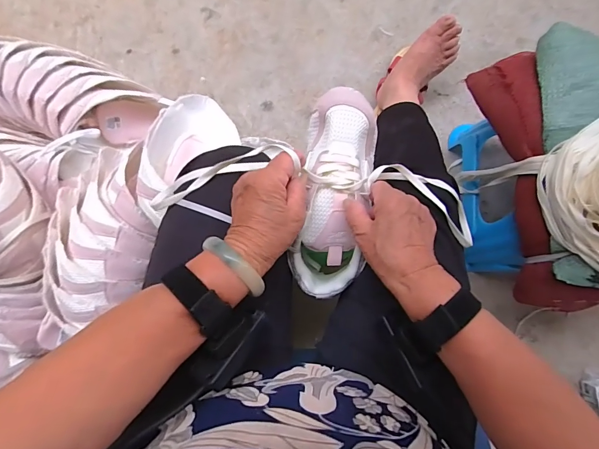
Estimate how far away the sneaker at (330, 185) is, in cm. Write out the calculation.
Edges: (342, 87), (322, 299)
True size across the line of sight: about 24.9 cm
Size in pixels = sqrt((342 - 322)^2 + (299 - 87)^2) = 213 px
Focal length: about 360 px
Distance = focal length * true size / size in pixels = 360 * 24.9 / 213 = 42.1 cm
